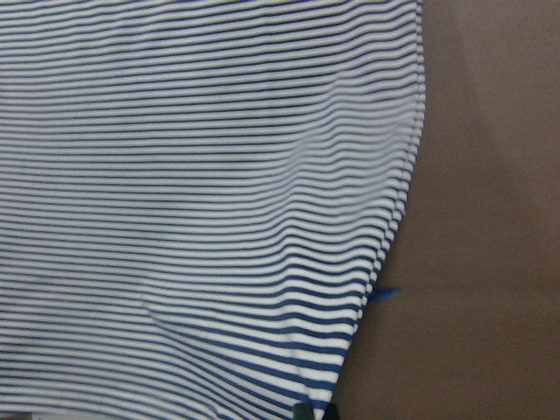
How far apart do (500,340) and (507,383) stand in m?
0.028

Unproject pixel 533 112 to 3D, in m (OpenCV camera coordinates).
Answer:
(0.156, -0.060, 0.250)

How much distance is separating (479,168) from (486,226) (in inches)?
1.50

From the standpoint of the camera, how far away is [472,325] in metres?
0.270

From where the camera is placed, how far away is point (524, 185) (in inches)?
10.09

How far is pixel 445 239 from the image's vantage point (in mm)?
273

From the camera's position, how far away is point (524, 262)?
260 millimetres

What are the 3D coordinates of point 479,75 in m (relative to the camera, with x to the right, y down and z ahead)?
(0.127, -0.085, 0.259)

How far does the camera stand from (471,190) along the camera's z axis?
26.7 centimetres

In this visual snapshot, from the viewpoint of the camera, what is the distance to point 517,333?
26.2 cm

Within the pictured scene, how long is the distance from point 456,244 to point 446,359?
0.258 ft

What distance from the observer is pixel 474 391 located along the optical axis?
10.60 inches

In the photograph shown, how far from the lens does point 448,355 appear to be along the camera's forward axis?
27.5 cm

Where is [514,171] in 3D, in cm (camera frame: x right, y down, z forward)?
(14.8, -2.3, 25.7)

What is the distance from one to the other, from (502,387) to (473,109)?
0.182m

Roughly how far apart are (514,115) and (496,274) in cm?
10.2

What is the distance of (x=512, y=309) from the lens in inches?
10.36
